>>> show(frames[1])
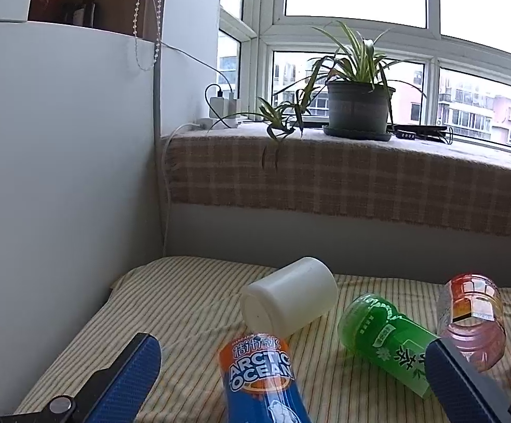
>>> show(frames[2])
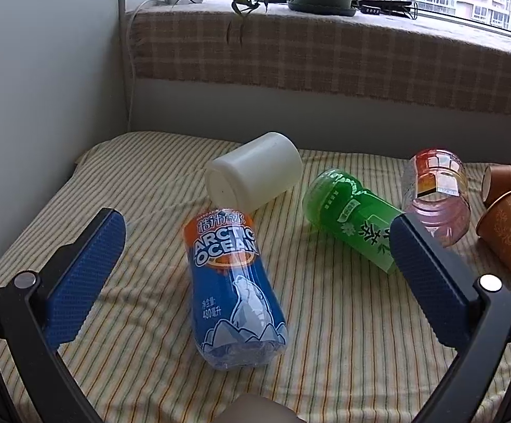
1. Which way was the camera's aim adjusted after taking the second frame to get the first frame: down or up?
Up.
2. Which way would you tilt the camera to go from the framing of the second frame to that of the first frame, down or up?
Up.
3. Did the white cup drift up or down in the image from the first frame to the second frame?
Up.
